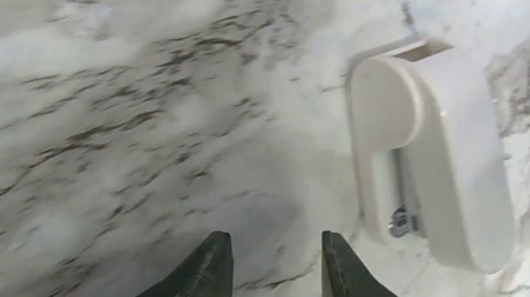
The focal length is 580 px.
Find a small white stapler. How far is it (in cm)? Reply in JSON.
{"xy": [423, 117], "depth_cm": 15.3}
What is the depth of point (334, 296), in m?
0.100
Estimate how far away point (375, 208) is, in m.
0.179
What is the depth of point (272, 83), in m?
0.153
